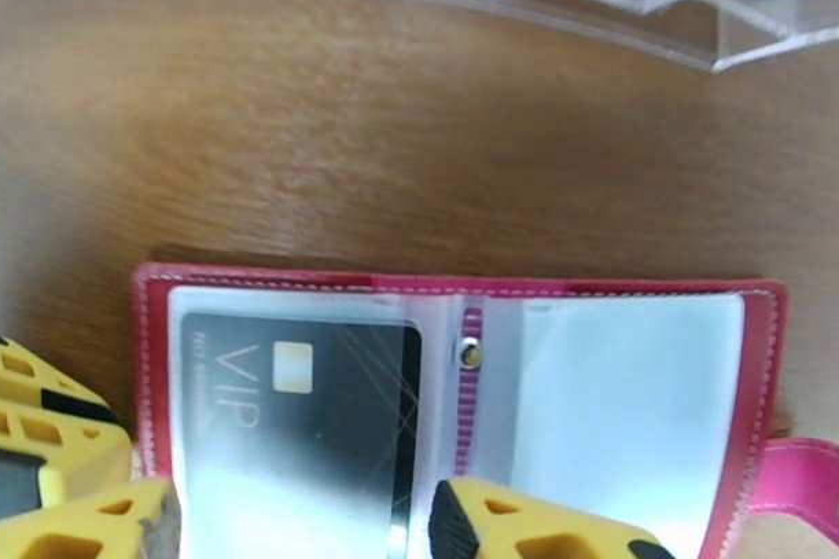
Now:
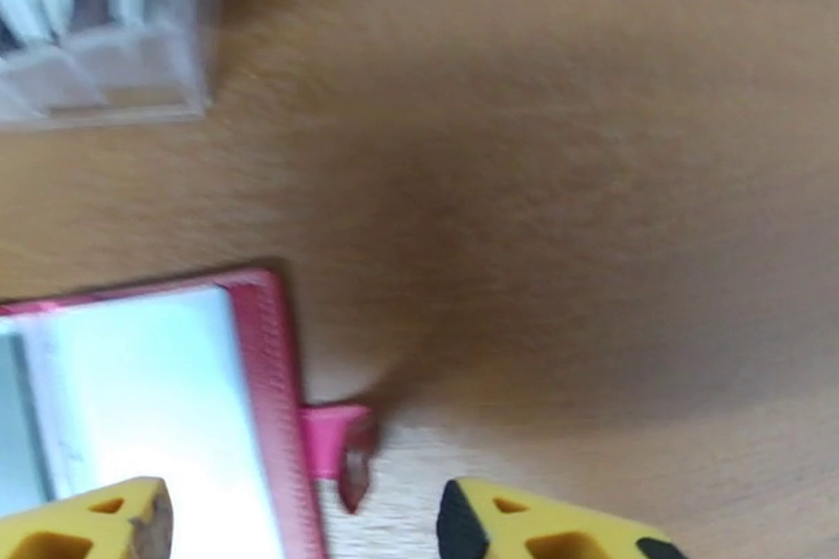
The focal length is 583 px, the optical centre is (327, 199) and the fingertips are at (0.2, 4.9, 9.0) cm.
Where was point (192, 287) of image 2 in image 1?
[705, 289]
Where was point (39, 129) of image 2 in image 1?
[450, 4]
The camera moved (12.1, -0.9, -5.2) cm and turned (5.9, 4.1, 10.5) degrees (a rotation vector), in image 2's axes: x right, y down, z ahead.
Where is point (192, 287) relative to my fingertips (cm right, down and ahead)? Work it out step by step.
In image 1: (705, 289)
Lens distortion: too large to triangulate
Depth by eye ≈ 16.5 cm
Right of the camera = (x − centre x) × depth ÷ focal length = (192 − 327) × 16.5 ÷ 583 = -3.8 cm
Down from the camera = (y − centre y) × depth ÷ focal length = (287 − 199) × 16.5 ÷ 583 = 2.5 cm
Offset = (right, down, depth) − fingertips = (-3.8, 2.5, 16.5) − (0.2, 4.9, 9.0) = (-4.0, -2.4, 7.5) cm
Between the fingers? no
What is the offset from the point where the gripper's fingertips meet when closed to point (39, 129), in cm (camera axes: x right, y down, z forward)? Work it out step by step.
In image 1: (450, 4)
Lens distortion: too large to triangulate
Depth by eye ≈ 18.4 cm
Right of the camera ≈ -10.1 cm
Down from the camera ≈ -2.4 cm
Offset = (right, down, depth) − fingertips = (-10.1, -2.4, 18.4) − (0.2, 4.9, 9.0) = (-10.3, -7.3, 9.4) cm
Between the fingers? no
